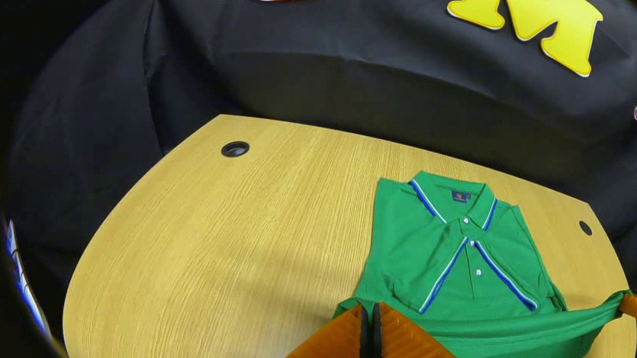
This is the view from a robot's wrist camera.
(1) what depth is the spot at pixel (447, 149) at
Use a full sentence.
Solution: The image puts the spot at pixel (447, 149) at a depth of 47 cm.
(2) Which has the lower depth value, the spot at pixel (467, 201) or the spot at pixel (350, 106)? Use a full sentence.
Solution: Depth-wise, of the spot at pixel (467, 201) and the spot at pixel (350, 106), the nearer is the spot at pixel (467, 201).
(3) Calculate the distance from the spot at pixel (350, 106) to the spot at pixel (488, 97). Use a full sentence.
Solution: The spot at pixel (350, 106) and the spot at pixel (488, 97) sit about 27 cm from each other.
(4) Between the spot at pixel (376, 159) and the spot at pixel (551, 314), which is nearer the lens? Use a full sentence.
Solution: From the camera's viewpoint, the closer of the spot at pixel (551, 314) and the spot at pixel (376, 159) is the spot at pixel (551, 314).
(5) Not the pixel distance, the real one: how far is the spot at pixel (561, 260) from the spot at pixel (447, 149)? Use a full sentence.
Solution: The estimated distance from the spot at pixel (447, 149) to the spot at pixel (561, 260) is 35 cm.
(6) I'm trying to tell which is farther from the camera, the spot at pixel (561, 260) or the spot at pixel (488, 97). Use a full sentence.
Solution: Depth comparison of the spot at pixel (561, 260) and the spot at pixel (488, 97): the farther is the spot at pixel (488, 97).
